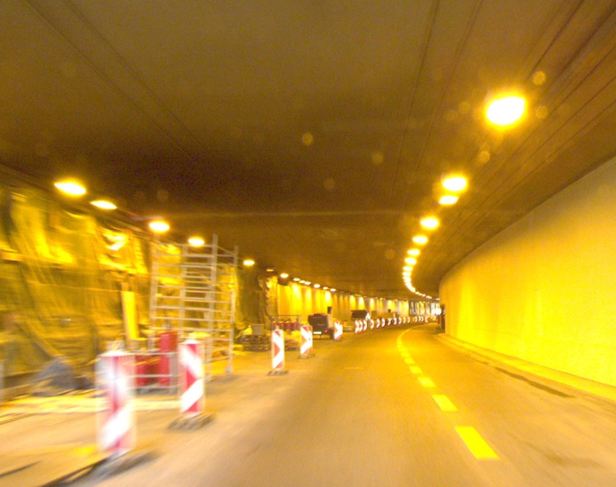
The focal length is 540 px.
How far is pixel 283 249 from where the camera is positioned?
78.8 feet

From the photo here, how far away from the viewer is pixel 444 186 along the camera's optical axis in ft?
38.5

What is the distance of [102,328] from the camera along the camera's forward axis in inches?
577

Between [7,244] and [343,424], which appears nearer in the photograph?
[343,424]

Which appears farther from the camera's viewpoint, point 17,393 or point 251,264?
point 251,264

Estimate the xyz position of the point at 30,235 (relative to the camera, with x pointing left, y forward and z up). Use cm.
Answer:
(574, 1200, 10)

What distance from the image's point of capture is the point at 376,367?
1555cm

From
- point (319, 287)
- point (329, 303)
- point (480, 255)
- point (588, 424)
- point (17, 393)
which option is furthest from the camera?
point (329, 303)

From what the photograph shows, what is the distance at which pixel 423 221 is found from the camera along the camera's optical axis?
1603 centimetres

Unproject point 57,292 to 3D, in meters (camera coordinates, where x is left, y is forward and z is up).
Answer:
(5.67, 12.91, -1.17)

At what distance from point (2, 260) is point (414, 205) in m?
9.65

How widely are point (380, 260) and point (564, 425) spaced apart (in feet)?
72.1

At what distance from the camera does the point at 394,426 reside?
7084 mm

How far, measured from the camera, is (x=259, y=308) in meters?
32.2

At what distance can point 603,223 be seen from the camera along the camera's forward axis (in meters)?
10.6

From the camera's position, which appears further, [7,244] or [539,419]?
[7,244]

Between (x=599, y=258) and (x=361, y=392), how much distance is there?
5529 mm

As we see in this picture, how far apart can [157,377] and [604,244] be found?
9.76 m

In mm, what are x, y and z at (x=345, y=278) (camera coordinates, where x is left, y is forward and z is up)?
(-3134, 42802, -2796)

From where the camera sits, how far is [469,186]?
12.4 m

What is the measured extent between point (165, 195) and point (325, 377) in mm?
5822

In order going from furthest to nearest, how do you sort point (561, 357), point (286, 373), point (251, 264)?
point (251, 264), point (286, 373), point (561, 357)

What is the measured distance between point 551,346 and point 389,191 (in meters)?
5.75
